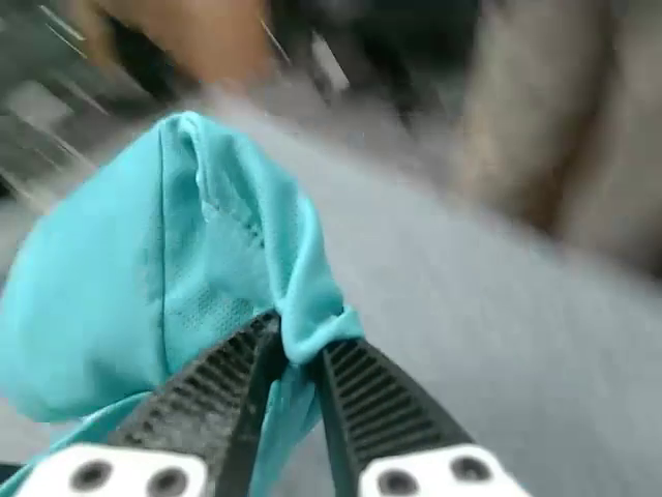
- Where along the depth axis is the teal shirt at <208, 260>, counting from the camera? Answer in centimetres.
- 15.1 cm
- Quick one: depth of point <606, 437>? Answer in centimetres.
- 31.3 cm
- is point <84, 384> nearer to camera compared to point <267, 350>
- no
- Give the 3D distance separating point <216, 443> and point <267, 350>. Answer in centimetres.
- 3.3 cm
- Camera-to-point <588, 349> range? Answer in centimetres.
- 35.2 cm
